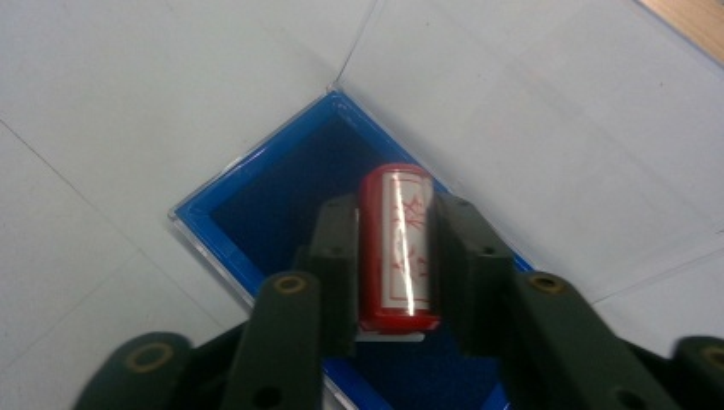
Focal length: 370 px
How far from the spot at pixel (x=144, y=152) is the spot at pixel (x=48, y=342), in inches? That's roughly 3.0 in.
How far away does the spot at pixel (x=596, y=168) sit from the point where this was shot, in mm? The spot at pixel (x=596, y=168) sits about 187 mm away.
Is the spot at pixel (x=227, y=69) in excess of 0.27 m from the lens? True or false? False.
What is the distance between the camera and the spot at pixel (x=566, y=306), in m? Roughly 0.064 m from the viewpoint.
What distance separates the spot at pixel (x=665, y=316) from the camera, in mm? Maybe 169 mm.
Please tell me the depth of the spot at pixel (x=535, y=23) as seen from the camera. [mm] It's 213 mm away.
